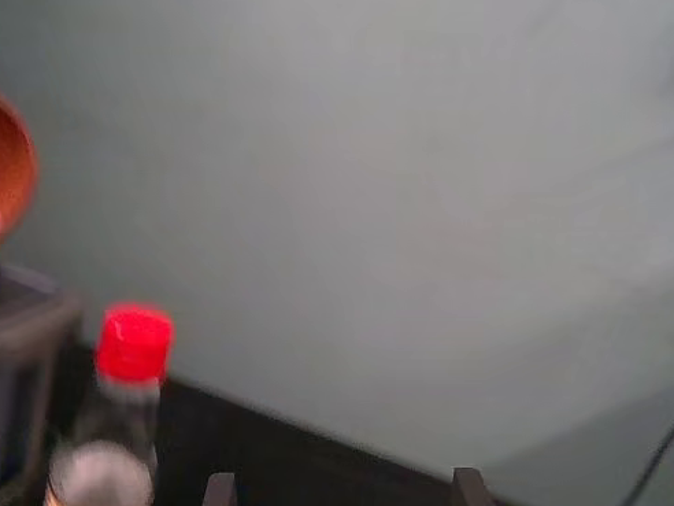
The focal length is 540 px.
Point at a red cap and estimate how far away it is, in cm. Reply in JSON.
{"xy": [136, 332], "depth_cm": 22.1}
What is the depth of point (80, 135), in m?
0.760
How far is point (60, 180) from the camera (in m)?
0.785
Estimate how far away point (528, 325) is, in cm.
74.5
